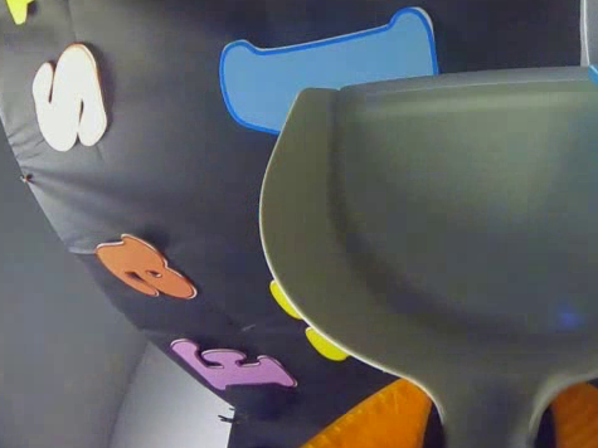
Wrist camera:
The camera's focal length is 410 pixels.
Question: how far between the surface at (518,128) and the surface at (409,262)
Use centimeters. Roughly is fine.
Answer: Roughly 8 centimetres

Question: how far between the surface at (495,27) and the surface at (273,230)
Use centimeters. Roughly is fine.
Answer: Roughly 47 centimetres

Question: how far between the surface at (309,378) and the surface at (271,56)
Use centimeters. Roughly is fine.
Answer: Roughly 78 centimetres

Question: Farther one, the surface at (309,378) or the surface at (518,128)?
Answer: The surface at (309,378)

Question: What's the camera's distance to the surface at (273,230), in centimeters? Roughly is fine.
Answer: Roughly 17 centimetres

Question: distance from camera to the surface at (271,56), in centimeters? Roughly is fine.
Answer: Roughly 53 centimetres

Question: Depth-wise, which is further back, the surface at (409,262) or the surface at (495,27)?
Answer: The surface at (495,27)

